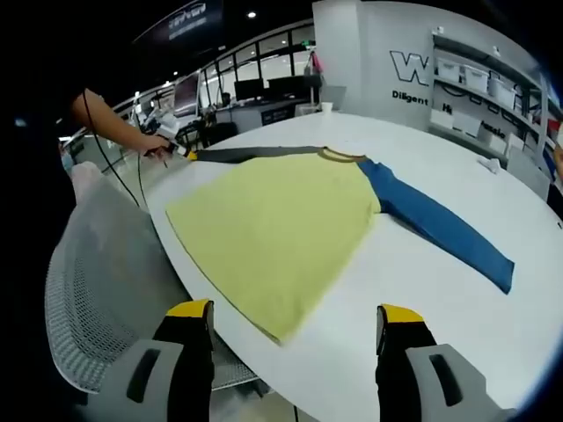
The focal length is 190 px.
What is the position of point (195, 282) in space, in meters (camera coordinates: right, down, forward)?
(-0.127, 0.083, 0.212)

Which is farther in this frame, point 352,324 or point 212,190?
point 212,190

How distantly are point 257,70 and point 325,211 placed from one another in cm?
487.7

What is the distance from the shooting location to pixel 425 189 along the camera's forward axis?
0.333 meters

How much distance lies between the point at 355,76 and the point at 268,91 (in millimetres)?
1506

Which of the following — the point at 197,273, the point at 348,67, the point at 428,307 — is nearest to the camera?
the point at 428,307

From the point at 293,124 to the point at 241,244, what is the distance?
0.762m

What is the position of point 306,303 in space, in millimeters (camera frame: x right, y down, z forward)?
(15, 90, 184)

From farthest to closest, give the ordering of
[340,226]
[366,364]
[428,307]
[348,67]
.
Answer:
[348,67] → [340,226] → [428,307] → [366,364]

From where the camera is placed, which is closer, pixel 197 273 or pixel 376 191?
pixel 197 273

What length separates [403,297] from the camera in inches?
6.79

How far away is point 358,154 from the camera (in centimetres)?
48.2

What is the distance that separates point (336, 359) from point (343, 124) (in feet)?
2.956

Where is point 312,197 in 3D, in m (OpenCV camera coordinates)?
(0.037, -0.040, 0.330)

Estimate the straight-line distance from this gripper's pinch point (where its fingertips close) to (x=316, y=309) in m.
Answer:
0.066

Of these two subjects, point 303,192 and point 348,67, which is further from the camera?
point 348,67

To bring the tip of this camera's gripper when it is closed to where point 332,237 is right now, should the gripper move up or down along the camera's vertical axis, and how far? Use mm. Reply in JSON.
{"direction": "up", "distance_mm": 30}

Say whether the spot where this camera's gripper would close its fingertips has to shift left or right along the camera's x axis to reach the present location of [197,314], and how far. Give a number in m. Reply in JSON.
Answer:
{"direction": "left", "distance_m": 0.062}

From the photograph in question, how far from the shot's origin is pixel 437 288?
169mm

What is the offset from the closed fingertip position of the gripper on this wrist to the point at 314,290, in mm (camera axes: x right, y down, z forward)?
(13, 24, 68)

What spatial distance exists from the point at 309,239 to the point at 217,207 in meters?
0.191

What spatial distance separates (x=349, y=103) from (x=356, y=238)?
8.643 feet

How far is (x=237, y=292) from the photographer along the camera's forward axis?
0.655 feet

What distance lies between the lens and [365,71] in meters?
1.795

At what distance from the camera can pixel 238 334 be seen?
0.161 meters

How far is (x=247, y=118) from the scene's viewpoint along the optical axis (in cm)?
217.9

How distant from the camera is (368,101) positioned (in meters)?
2.134
